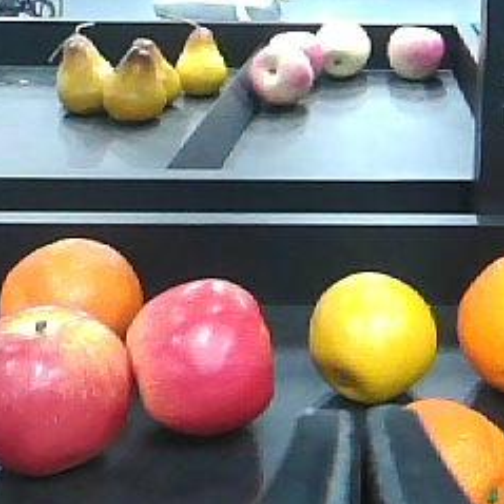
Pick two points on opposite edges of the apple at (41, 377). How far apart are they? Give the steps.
Real size ≈ 9.4 cm
Edges: (19, 311), (71, 467)
Size in pixels = √((71 - 19)² + (467 - 311)²) = 164 px
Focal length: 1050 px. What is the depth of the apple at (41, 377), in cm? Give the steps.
Distance = focal length · real size / size in pixels = 1050 · 9.4 / 164 = 60.2 cm
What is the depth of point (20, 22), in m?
1.518
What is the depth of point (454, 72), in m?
1.489
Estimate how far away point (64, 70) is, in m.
1.301
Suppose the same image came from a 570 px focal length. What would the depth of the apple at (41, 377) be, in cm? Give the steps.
Distance = focal length · real size / size in pixels = 570 · 9.4 / 164 = 32.7 cm
